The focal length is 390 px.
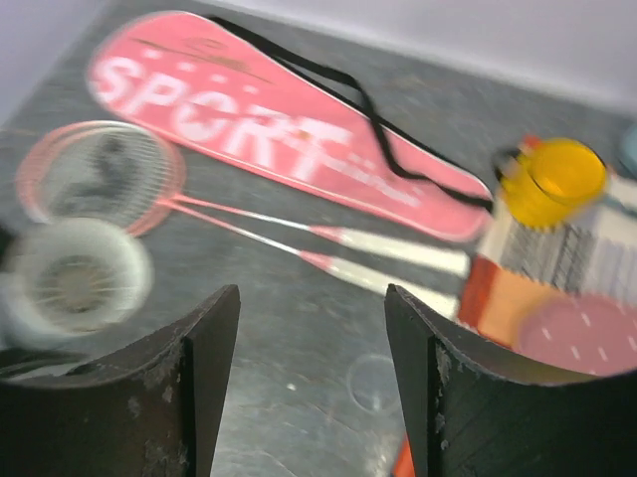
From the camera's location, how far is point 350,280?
49.5 cm

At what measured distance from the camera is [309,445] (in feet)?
1.439

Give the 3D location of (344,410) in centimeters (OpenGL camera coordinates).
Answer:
(3.3, -19.9, -44.9)

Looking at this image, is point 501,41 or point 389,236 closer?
point 389,236

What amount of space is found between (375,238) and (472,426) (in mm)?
446

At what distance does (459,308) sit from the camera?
474 mm

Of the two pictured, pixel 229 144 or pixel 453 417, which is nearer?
pixel 453 417

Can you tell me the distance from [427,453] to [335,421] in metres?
0.384

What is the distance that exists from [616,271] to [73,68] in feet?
2.987

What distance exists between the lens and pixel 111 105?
620 mm

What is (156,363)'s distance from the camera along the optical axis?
0.255ft

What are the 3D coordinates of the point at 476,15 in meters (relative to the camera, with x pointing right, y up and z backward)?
(0.240, 0.337, -0.578)

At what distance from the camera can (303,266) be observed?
519mm

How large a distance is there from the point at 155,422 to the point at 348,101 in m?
0.590

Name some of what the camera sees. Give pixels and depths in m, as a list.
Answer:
- rackets [101, 174]: 0.584 m
- bag [270, 119]: 0.596 m

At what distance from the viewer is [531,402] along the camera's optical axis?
50 mm

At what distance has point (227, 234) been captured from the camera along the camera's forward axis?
0.545m

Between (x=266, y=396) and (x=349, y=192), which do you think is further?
(x=349, y=192)
